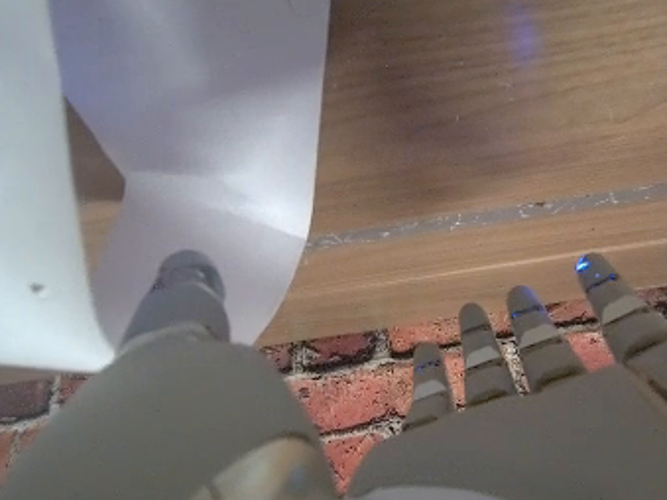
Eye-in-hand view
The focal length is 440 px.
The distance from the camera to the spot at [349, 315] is 44.2 cm.
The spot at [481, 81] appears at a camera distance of 15.8 cm.
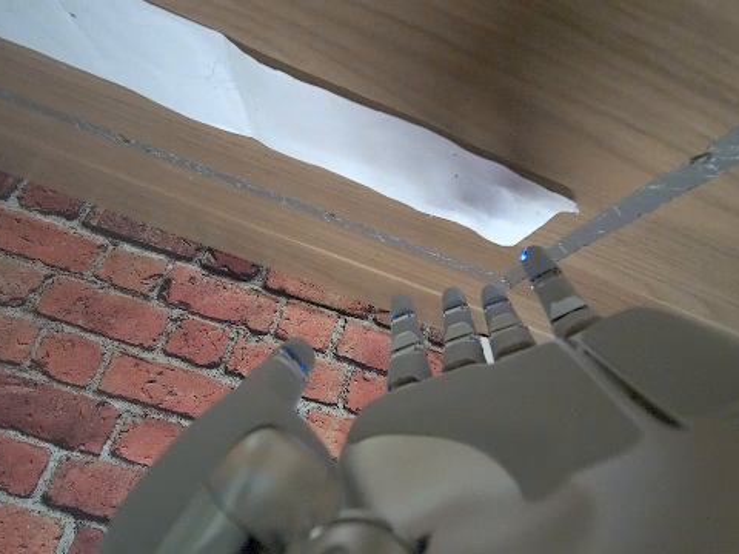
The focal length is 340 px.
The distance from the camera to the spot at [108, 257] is 56.6 cm.
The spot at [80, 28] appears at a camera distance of 21.8 cm.
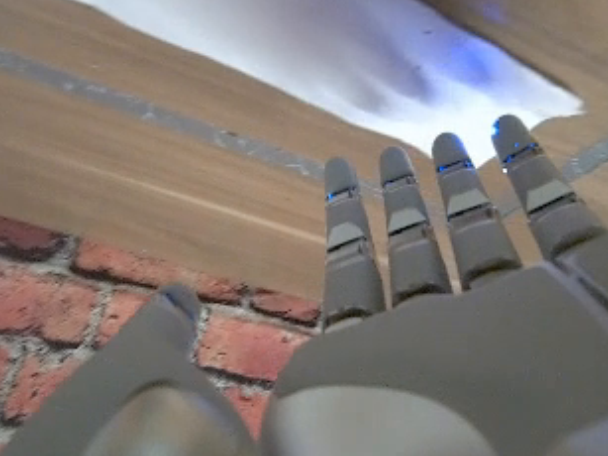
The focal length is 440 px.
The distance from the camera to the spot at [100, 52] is 22.4 cm.
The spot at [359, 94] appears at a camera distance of 21.6 cm.
